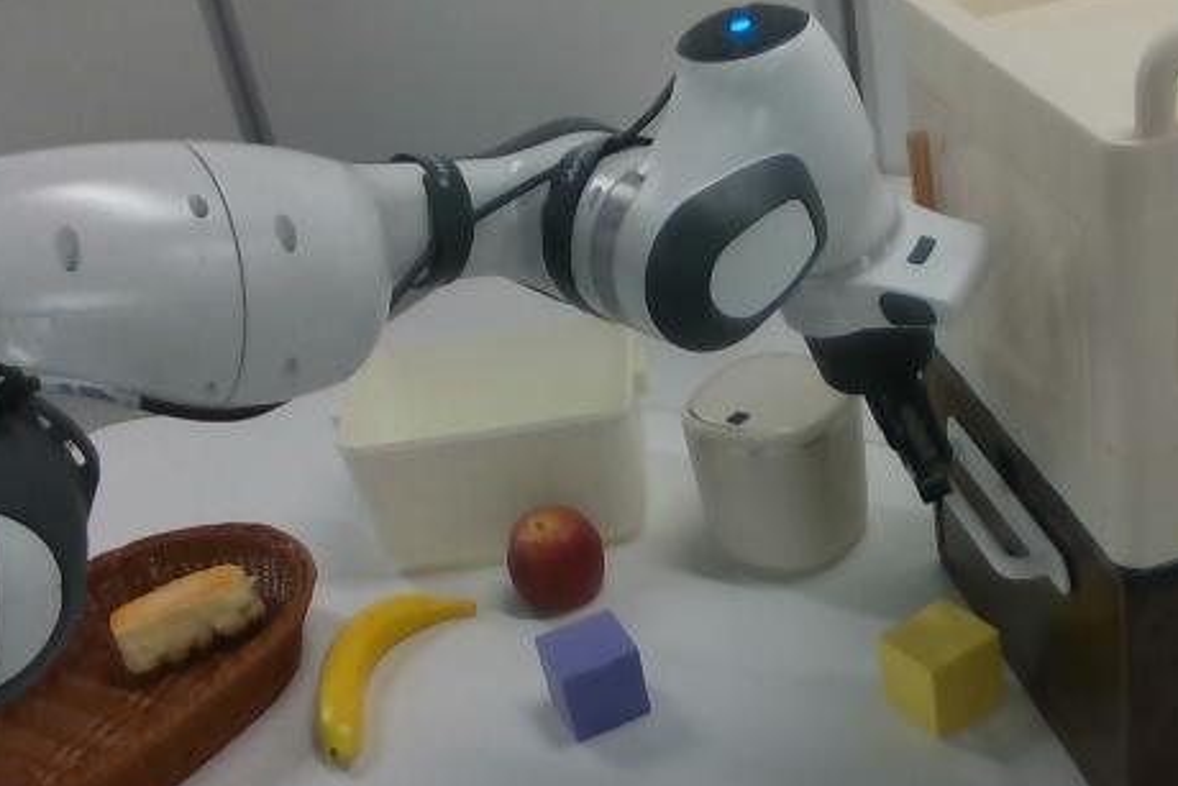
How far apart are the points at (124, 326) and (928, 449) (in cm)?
48.2
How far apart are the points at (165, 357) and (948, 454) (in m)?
0.476
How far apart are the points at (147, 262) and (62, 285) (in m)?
0.031
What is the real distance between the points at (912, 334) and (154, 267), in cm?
44.7
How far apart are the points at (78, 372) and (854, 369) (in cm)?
44.9
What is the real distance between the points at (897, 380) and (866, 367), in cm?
2.2
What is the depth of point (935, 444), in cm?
92.9
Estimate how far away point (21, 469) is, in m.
0.532
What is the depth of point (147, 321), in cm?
57.9
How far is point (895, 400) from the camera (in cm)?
92.4
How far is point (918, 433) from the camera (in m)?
0.932
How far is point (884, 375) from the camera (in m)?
0.911
